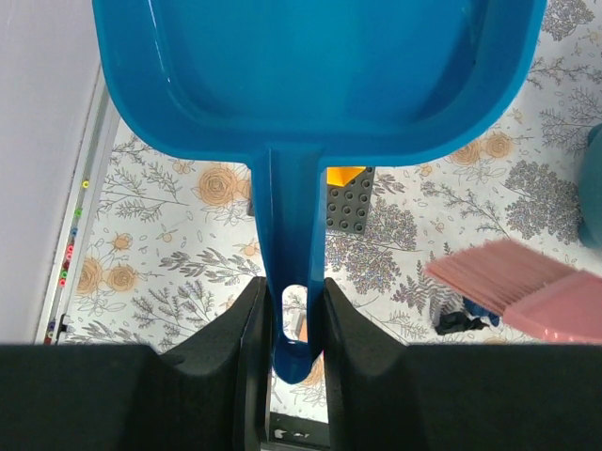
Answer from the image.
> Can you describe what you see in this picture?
A blue dustpan is held by its handle between my dark gripper fingers above a surface with a floral pattern, with a blurry pink object on the right and a few other items partly in view.
> Tell me if the point at (544, 153) is farther away than the blue dustpan at (314, 66). True or false?
true
> From the camera, how far is the point at (253, 84) in centimeters?
12.8 cm
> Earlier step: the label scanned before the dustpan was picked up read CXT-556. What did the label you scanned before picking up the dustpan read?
The label read CXT-556.
> How far away from the viewer does the point at (135, 160) sit in centimeters?
43.5 cm
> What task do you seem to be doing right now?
I seem to be moving a blue dustpan that I'm holding by its handle.
